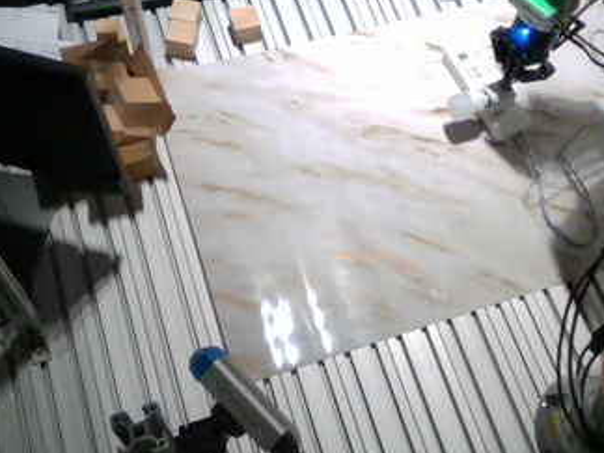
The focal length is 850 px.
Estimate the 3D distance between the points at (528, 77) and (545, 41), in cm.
8.7
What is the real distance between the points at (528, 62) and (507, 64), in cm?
4.3
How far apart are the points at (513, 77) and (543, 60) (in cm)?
7.6
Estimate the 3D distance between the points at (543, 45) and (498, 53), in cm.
10.3
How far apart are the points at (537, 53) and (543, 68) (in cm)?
3.0
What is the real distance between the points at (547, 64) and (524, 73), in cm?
5.3
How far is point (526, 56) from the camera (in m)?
1.385
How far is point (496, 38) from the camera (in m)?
1.419
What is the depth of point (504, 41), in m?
1.431
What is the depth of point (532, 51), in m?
1.382
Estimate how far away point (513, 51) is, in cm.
140.2
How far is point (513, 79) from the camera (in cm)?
144.9
